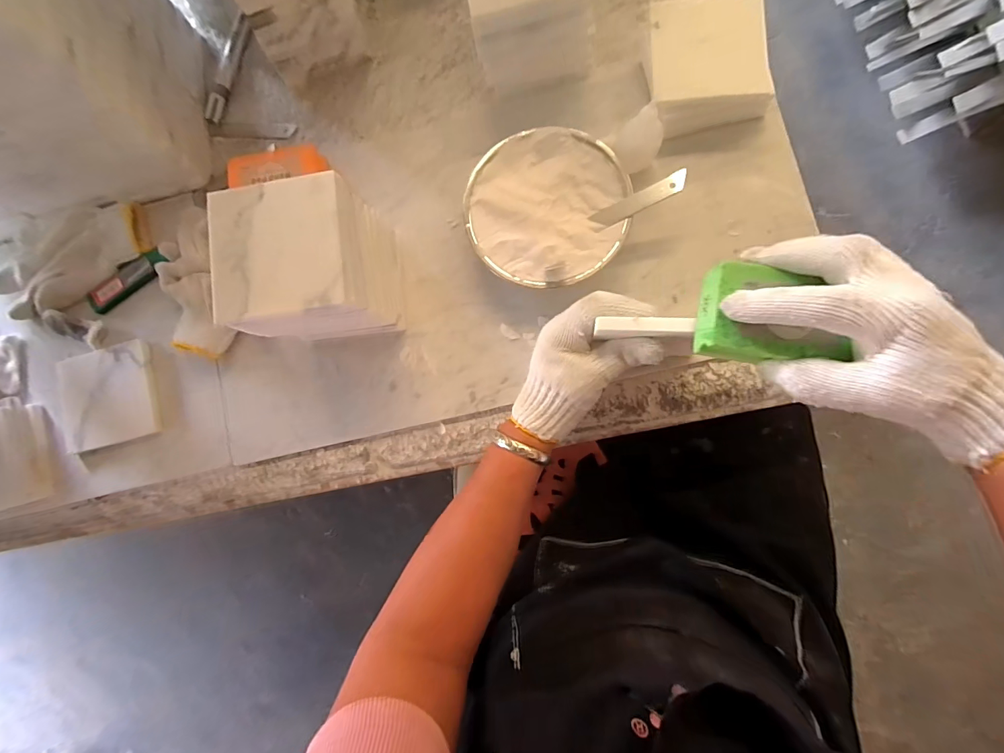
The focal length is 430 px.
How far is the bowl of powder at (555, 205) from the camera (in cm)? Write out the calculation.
Opposite edges: (464, 190), (633, 189)
Physical size ≈ 16.0 cm
Size in the image = sqrt((633 - 464)^2 + (190 - 189)^2) = 169 px
Depth = focal length * physical size / size in the image = 430 * 16.0 / 169 = 40.7 cm
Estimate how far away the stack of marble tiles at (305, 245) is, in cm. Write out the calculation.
Opposite edges: (210, 255), (398, 255)
Physical size ≈ 16.5 cm
Size in the image = 398 - 210 = 188 px
Depth = focal length * physical size / size in the image = 430 * 16.5 / 188 = 37.7 cm
